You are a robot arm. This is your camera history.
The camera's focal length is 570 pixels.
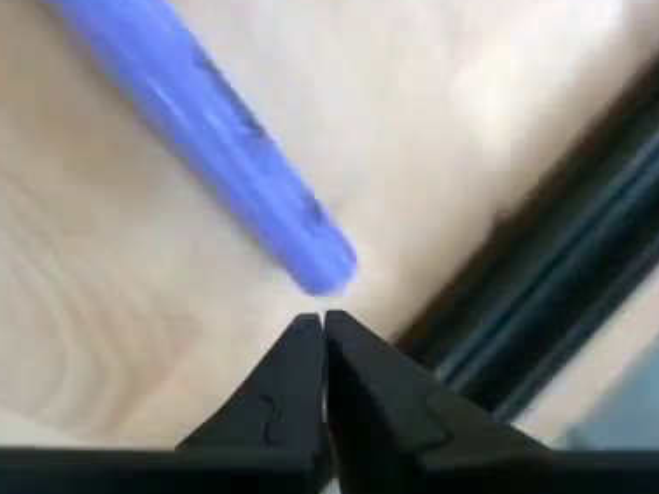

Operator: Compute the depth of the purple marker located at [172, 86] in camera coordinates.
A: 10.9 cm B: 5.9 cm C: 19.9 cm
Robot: A
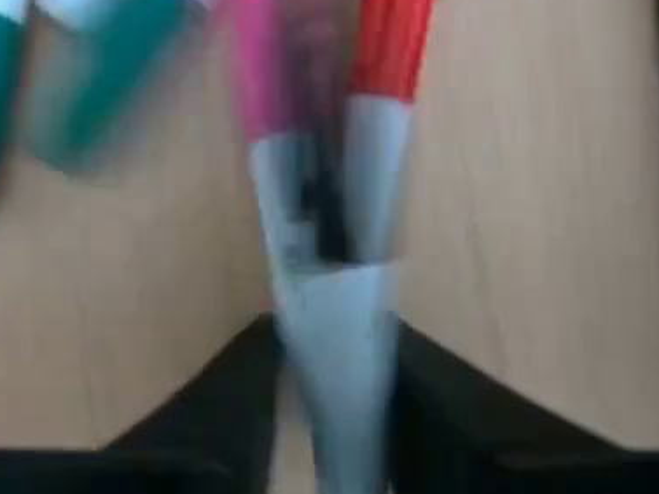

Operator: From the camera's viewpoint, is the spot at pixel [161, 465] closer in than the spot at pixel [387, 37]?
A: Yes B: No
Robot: A
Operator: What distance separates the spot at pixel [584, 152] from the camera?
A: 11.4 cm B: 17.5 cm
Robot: A
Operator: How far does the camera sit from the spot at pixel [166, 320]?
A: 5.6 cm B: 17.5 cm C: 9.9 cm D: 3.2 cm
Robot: C
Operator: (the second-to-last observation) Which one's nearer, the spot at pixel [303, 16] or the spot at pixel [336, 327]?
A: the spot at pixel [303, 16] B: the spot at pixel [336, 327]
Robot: B
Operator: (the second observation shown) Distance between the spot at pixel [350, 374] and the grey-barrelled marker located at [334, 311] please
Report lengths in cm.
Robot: 1.0 cm
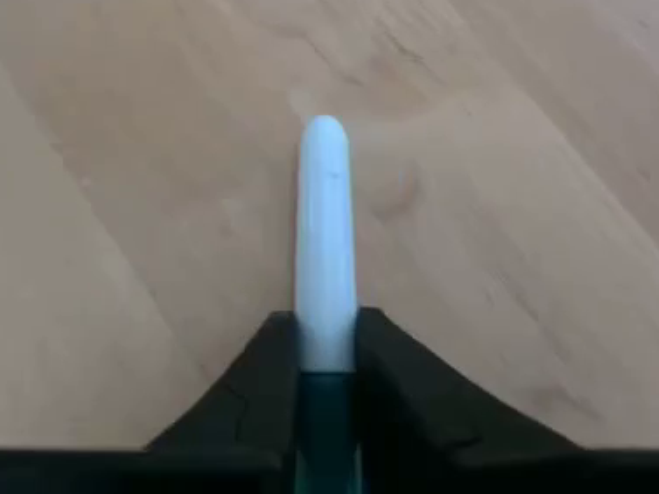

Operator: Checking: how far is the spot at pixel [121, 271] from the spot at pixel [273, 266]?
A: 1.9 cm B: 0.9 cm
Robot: A
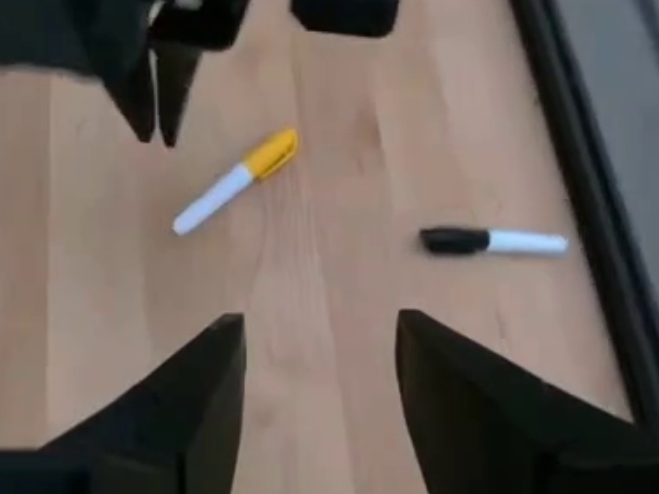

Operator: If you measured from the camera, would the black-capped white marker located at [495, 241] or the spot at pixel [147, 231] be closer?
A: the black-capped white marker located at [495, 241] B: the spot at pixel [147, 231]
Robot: B
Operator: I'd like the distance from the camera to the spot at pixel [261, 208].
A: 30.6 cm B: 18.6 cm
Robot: A
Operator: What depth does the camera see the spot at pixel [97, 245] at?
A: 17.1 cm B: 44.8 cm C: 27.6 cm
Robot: C
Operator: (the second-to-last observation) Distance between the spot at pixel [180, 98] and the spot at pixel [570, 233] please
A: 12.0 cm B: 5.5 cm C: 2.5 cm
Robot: B
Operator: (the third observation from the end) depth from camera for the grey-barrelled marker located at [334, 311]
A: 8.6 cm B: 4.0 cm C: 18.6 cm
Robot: A
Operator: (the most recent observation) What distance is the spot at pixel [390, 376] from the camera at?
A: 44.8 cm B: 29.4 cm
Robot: B
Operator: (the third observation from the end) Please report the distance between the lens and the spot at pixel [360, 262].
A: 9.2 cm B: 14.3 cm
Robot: A
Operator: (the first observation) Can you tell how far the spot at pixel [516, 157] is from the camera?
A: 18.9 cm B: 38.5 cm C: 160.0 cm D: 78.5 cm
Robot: A
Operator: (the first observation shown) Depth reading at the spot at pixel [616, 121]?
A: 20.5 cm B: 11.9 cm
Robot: A
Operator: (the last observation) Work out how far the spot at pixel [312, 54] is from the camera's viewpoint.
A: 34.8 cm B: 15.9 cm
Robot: A
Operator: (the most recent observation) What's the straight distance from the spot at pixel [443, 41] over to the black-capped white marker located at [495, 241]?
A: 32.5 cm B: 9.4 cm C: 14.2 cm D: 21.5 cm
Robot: C
